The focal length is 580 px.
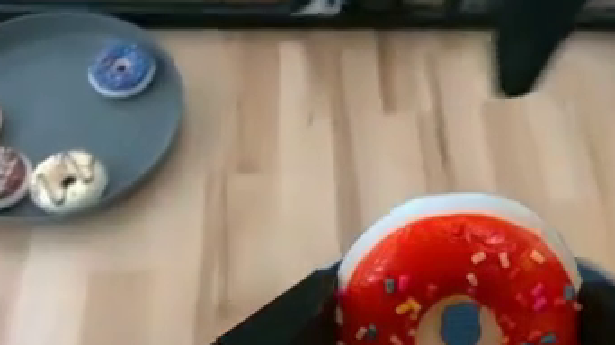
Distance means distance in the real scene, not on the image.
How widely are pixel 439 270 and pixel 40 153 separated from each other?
446mm

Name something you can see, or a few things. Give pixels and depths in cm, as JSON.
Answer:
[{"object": "grey plate", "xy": [27, 121], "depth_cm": 49.7}, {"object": "red donut", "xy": [457, 329], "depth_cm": 9.8}]

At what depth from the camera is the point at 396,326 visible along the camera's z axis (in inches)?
3.77

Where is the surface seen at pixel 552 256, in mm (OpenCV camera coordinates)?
(42, 14, 94)

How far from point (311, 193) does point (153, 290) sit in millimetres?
134

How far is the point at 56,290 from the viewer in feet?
1.416

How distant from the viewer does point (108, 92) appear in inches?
19.70

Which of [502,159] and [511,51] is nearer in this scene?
[511,51]

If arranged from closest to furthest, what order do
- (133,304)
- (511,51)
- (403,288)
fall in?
(403,288), (511,51), (133,304)

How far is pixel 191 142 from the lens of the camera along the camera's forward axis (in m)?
0.491

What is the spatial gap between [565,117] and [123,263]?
382mm

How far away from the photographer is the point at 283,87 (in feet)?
1.700

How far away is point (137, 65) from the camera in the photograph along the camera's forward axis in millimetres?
509

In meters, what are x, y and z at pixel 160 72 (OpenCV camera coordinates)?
(-0.118, -0.082, 0.516)

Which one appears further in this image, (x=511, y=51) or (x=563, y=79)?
(x=563, y=79)

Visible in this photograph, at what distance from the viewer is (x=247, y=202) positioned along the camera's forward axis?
1.518 ft

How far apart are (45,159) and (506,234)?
44.6cm

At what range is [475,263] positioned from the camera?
9.3 centimetres
